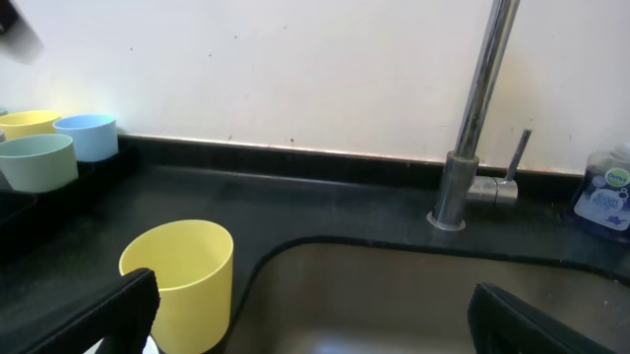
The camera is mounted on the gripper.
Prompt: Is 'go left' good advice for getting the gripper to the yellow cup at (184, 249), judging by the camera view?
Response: yes

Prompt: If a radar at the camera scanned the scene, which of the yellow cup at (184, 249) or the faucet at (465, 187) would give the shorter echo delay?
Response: the yellow cup

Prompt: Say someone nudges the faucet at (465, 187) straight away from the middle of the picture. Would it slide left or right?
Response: right

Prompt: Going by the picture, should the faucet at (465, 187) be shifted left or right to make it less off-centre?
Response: left

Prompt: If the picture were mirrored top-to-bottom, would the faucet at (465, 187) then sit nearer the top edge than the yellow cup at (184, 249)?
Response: no

